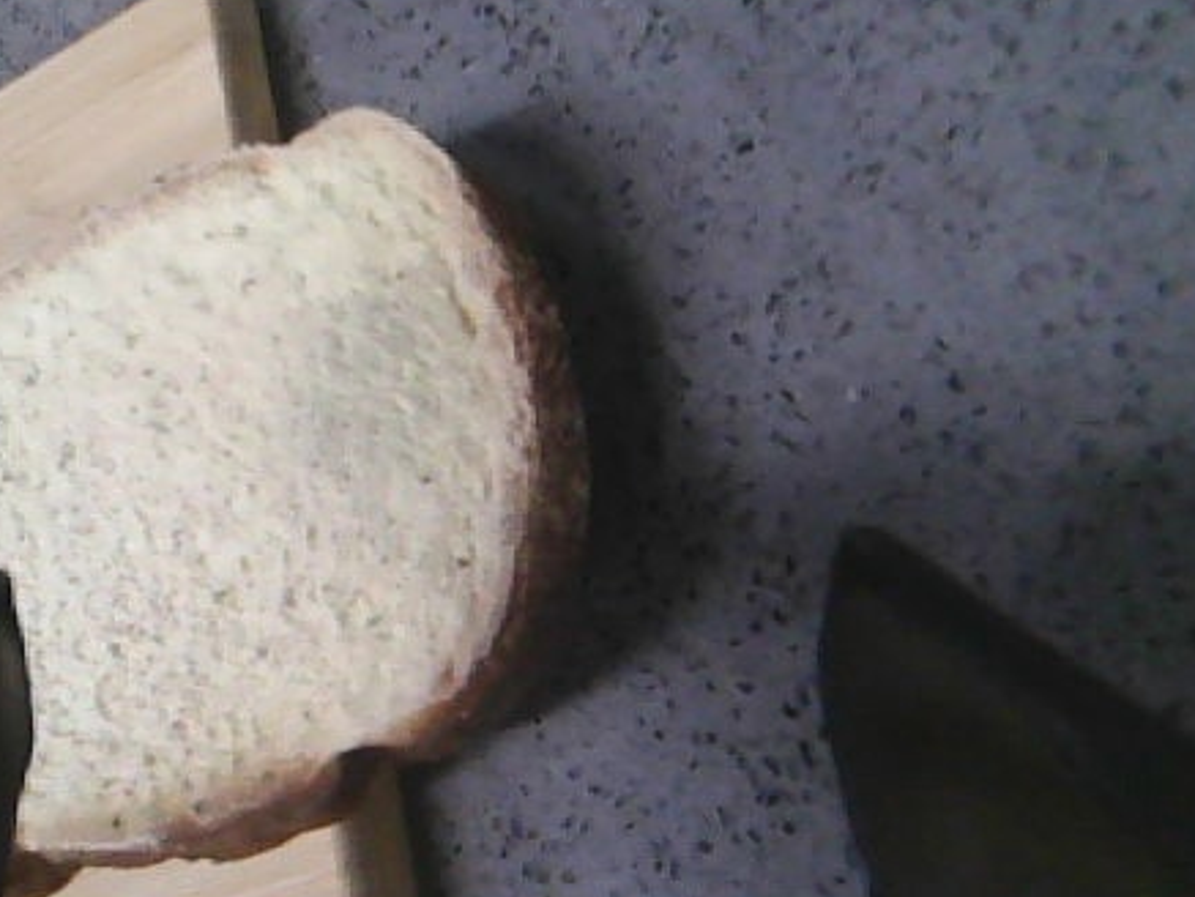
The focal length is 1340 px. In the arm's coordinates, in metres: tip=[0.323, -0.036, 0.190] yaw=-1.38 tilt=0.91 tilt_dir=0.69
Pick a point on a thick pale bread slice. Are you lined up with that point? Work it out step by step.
Thick pale bread slice: pixel (258, 436)
Going straight down, the gripper lands at: (771, 723)
Error right in the image ≈ -0.061 m
Error up in the image ≈ 0.042 m
Image right, in the arm's axes = (cos(yaw), sin(yaw)) = (cos(-1.38), sin(-1.38)) = (0.190, -0.982)
Image up, in the arm's axes = (-sin(yaw), cos(yaw)) = (0.982, 0.190)
Move = error right · image right + error up · image up = -0.061 · (0.190, -0.982) + 0.042 · (0.982, 0.190) = (0.030, 0.068) m
Target = tip + move = (0.323, -0.036) + (0.030, 0.068) = (0.353, 0.032) m
Distance to move = √(0.030² + 0.068²) = 0.074 m
Lined up (within 0.02 m)? 0.074 ≥ 0.02, so no
